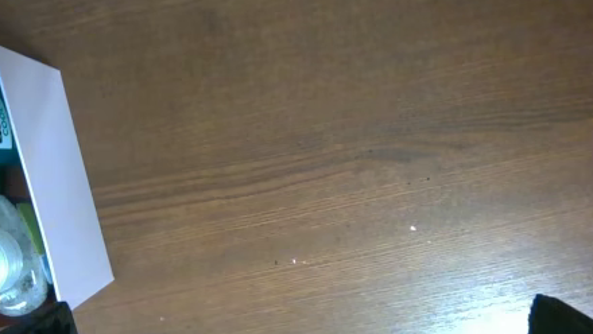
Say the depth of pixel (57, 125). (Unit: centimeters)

34.5 cm

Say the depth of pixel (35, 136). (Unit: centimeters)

30.8 cm

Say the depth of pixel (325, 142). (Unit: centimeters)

38.5 cm

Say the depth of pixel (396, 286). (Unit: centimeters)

39.0 cm

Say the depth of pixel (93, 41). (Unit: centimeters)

37.6 cm

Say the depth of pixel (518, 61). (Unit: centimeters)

39.1 cm

